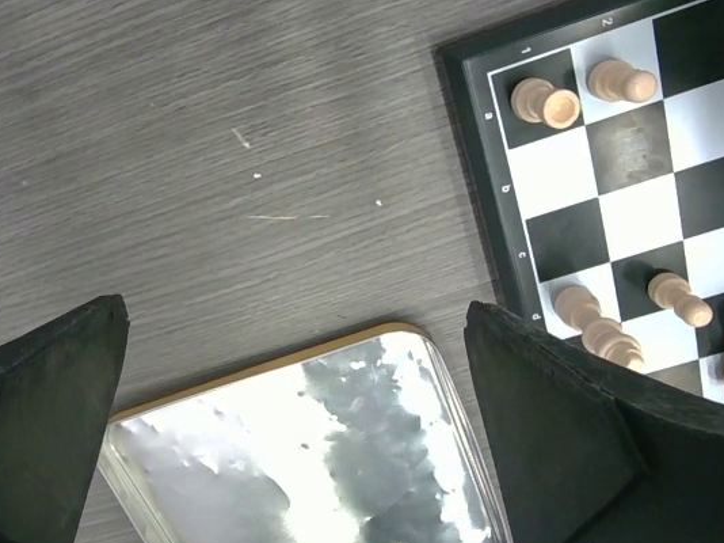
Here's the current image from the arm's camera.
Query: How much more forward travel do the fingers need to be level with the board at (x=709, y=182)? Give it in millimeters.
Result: The board at (x=709, y=182): 91 mm.
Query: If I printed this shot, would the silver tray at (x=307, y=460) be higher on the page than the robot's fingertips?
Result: No.
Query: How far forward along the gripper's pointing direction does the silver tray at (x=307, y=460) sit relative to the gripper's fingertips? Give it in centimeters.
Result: 2.8 cm or so.
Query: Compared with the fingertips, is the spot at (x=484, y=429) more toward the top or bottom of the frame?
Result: The spot at (x=484, y=429) is closer to the bottom edge than the fingertips.
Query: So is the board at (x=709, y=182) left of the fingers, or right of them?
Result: I'm going with right.
